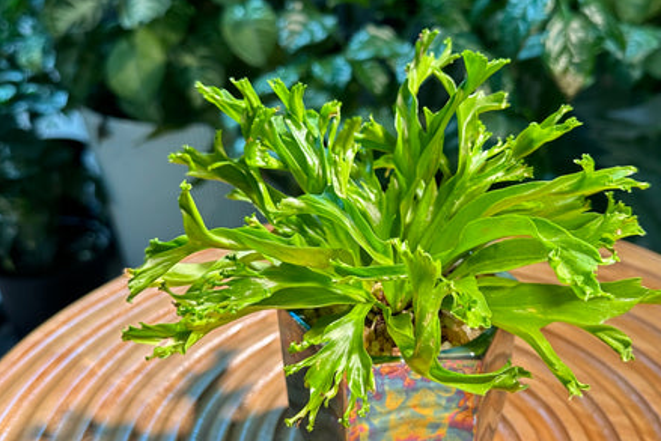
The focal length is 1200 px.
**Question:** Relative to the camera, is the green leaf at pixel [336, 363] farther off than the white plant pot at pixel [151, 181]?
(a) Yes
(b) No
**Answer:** (b)

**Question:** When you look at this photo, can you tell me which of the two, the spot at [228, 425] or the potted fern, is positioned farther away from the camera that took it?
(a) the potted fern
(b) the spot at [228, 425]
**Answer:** (b)

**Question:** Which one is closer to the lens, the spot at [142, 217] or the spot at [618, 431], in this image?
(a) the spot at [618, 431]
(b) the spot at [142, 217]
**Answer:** (a)

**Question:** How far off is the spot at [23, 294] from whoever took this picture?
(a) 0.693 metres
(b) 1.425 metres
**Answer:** (b)

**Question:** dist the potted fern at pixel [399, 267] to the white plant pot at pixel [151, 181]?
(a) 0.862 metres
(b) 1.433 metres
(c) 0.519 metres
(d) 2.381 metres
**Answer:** (a)

